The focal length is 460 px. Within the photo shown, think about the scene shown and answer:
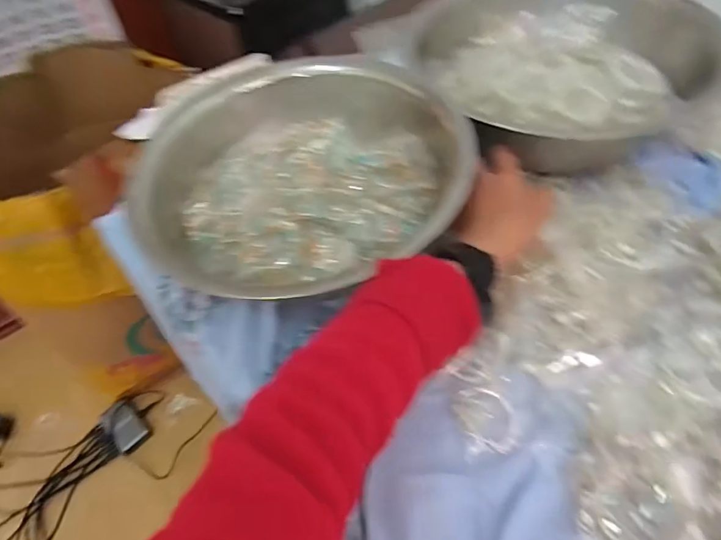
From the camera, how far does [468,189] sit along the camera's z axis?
409 millimetres

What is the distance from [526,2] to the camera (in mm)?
674

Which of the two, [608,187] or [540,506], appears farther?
[608,187]

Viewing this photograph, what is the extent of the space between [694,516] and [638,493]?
0.03 meters

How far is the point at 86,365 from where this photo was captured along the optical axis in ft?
4.25

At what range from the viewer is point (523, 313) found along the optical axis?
42.5cm

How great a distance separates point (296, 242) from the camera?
0.46 meters

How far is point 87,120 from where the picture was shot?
44.94 inches

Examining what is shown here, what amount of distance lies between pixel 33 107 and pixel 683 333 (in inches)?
50.03

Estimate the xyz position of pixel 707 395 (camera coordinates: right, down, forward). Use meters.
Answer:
(0.266, 0.096, 0.353)

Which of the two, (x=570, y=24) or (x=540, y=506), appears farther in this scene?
(x=570, y=24)

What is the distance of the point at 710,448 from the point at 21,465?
145.4cm

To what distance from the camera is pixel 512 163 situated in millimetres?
457

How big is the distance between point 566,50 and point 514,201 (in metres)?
0.25

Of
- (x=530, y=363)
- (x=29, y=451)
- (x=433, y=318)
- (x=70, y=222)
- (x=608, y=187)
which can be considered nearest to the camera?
(x=433, y=318)

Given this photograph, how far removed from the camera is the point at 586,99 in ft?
1.63

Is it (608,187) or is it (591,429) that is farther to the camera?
(608,187)

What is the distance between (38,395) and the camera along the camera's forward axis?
1.25 m

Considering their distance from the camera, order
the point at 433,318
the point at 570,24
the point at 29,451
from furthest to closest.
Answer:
the point at 29,451 → the point at 570,24 → the point at 433,318

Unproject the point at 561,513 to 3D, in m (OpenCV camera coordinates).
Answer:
(0.146, 0.177, 0.334)

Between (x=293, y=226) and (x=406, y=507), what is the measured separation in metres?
0.28

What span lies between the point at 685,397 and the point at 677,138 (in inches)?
13.83

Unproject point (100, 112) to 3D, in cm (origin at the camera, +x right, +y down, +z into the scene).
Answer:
(-65.0, -39.3, 115.0)
